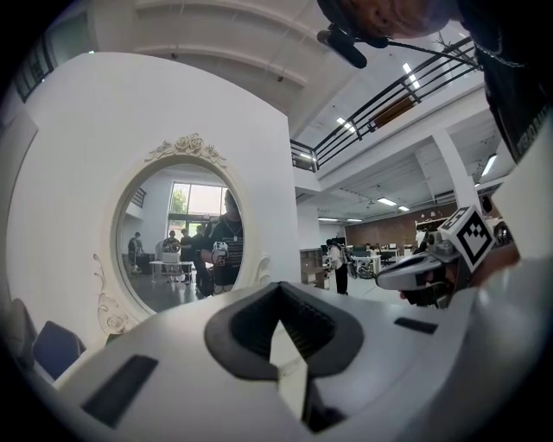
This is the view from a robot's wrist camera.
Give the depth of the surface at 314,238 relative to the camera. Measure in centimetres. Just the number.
435.6
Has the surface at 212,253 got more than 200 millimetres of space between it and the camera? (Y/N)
Y
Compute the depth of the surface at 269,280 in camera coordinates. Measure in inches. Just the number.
18.3
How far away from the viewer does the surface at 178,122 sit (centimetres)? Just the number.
38.1
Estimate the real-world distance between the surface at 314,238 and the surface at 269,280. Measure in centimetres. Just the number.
413.4
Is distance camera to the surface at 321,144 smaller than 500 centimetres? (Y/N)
Y
